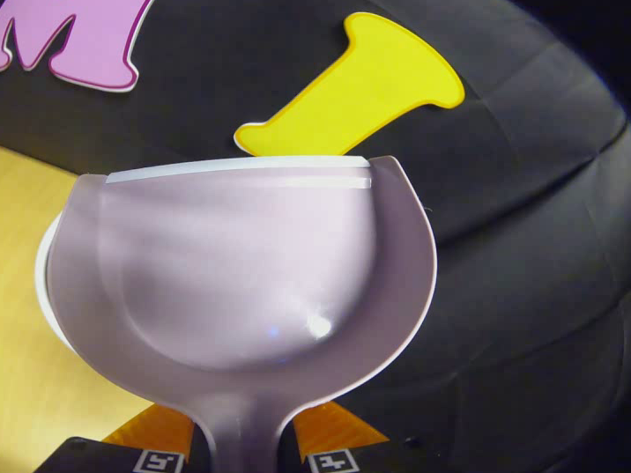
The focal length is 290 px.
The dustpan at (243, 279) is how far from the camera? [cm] 14
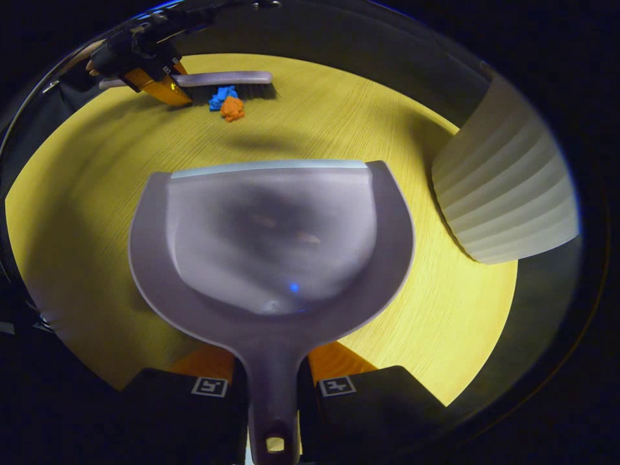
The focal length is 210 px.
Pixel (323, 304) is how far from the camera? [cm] 13
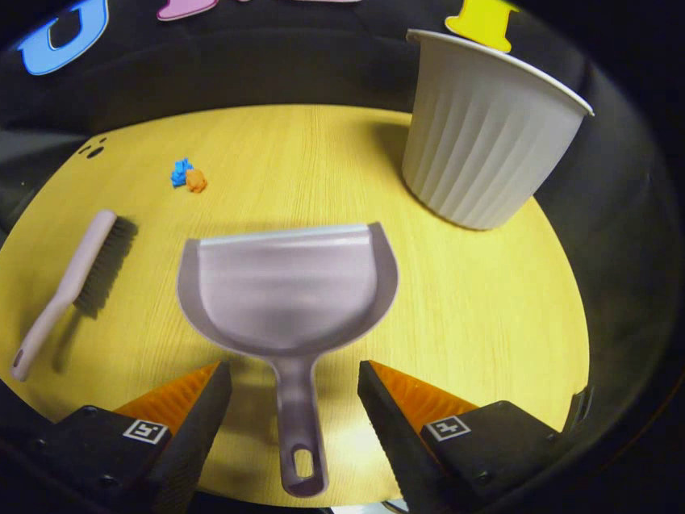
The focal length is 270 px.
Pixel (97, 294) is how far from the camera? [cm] 19
